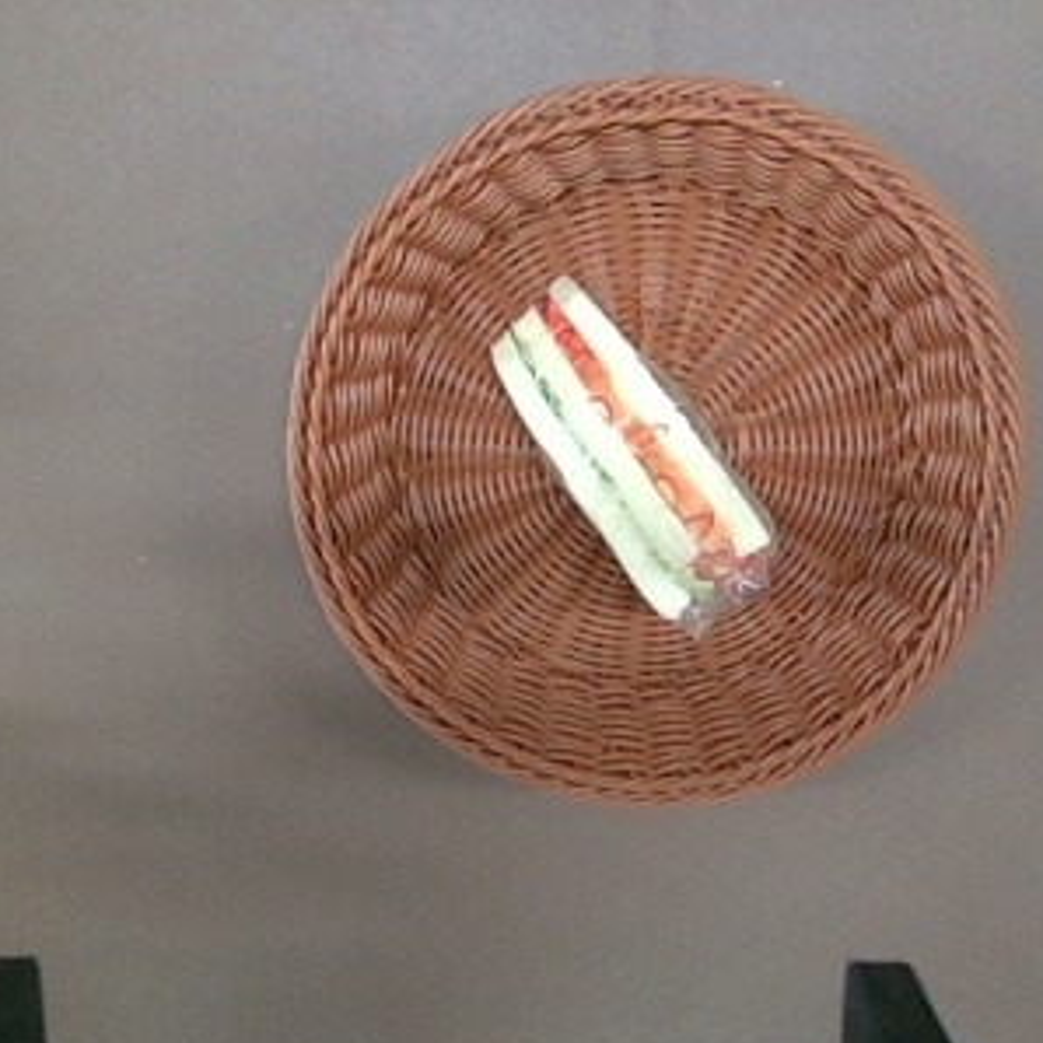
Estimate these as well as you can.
1. I'm curious how wide the basket is.
Options: 0.624 meters | 0.288 meters
0.288 meters
2. Depth to the basket, please.
Options: 0.562 meters | 0.271 meters
0.562 meters
